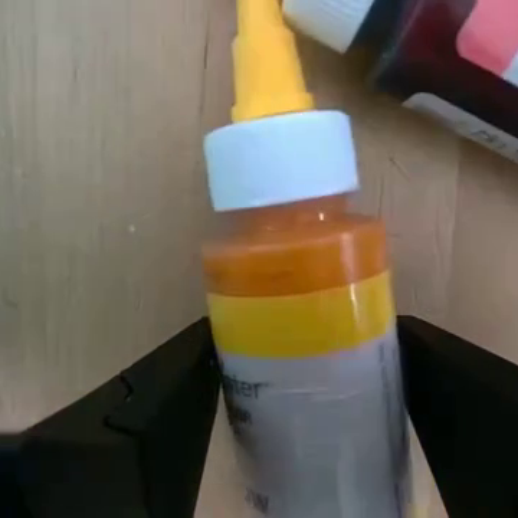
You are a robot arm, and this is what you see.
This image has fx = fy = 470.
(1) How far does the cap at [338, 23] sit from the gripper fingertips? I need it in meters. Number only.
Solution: 0.065
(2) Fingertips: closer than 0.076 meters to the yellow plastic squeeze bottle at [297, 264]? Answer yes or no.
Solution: Yes.
